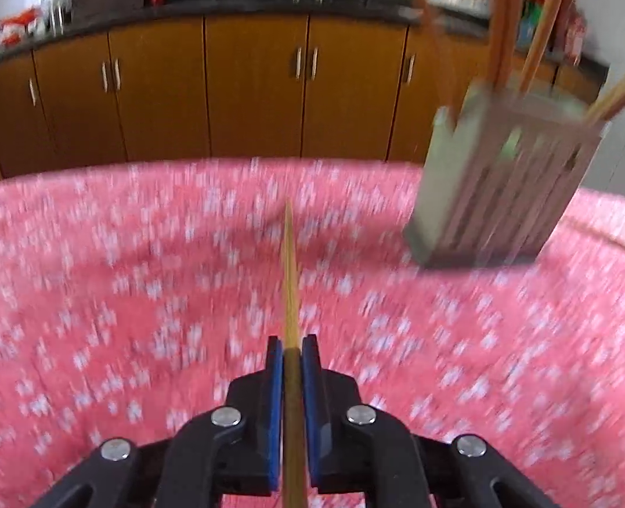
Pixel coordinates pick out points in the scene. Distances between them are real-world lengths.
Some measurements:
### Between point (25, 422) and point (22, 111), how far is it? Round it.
Approximately 163 cm.

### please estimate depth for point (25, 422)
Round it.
It's roughly 13 cm from the lens.

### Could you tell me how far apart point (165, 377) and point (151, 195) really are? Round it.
I'd say 19 cm.

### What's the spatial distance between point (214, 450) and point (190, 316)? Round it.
That's roughly 15 cm.

